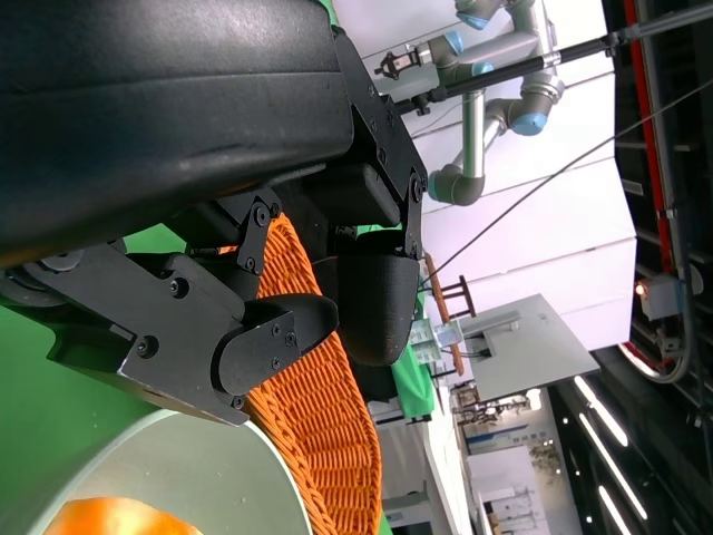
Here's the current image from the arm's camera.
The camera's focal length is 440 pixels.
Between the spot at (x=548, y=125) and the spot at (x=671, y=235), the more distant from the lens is the spot at (x=671, y=235).
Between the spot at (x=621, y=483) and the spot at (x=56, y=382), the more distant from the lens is the spot at (x=621, y=483).
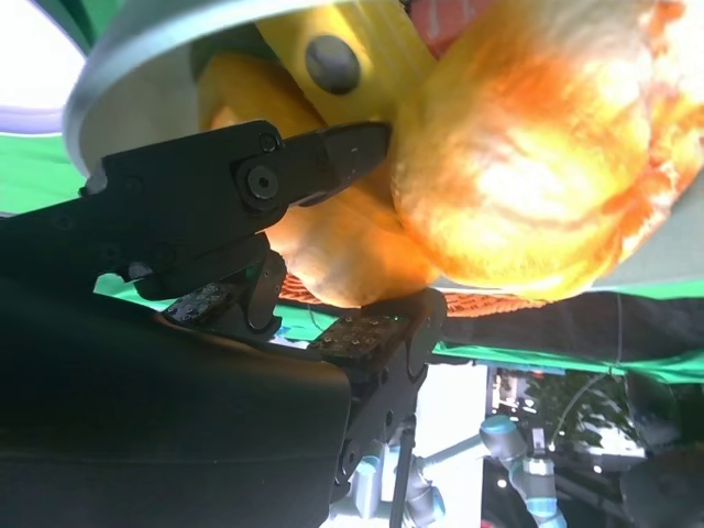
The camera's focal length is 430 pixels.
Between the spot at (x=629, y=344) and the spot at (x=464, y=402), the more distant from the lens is the spot at (x=464, y=402).
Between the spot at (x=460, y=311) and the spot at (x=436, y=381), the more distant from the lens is the spot at (x=436, y=381).
